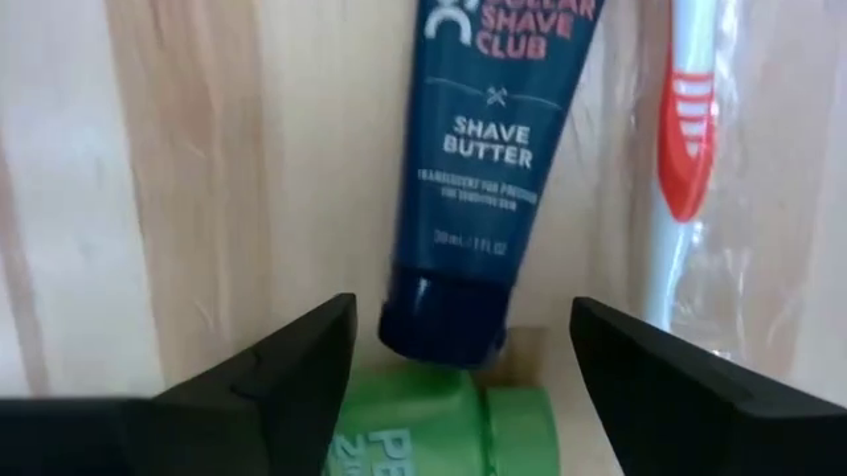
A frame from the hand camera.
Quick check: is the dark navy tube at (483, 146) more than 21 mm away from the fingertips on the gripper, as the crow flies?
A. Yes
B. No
A
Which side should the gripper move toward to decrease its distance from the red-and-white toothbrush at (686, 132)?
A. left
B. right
B
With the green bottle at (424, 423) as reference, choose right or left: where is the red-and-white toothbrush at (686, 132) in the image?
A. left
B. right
B
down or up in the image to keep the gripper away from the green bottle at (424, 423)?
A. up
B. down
A
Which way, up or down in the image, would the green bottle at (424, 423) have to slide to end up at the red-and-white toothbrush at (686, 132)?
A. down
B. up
B
